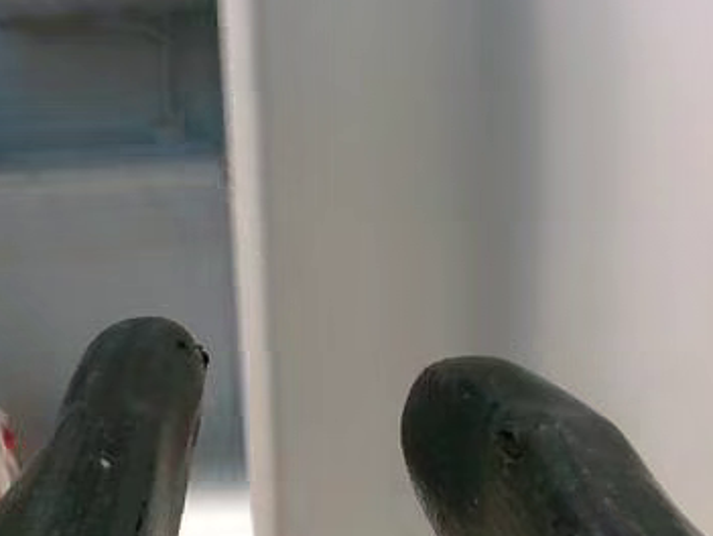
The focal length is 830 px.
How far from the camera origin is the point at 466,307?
0.740 ft

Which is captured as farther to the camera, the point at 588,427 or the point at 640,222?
the point at 640,222

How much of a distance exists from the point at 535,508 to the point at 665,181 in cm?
13.1

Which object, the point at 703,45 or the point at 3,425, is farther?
the point at 3,425

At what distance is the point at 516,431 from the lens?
0.076 meters

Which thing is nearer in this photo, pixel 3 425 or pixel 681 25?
pixel 681 25

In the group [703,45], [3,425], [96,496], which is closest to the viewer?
[96,496]

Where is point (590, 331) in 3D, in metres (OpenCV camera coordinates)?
(0.055, 0.016, 0.203)

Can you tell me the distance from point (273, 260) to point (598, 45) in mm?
89

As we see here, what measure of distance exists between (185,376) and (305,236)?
0.420 feet

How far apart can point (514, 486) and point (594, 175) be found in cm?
13.4

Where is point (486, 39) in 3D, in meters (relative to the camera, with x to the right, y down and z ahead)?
(0.030, -0.055, 0.206)

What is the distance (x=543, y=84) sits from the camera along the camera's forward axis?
199 mm

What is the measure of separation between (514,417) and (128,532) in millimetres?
37

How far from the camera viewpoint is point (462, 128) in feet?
0.708

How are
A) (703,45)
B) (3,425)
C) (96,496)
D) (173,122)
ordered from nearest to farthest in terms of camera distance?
(96,496), (703,45), (3,425), (173,122)

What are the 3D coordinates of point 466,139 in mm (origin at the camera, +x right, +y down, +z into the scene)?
(27, -32, 215)

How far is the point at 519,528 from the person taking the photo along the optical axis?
0.234ft

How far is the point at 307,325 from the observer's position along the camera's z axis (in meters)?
0.217

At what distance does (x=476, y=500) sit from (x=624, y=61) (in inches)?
5.21

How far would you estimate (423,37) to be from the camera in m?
0.215

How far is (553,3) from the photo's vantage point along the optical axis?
193mm

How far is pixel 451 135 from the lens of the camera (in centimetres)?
21.7
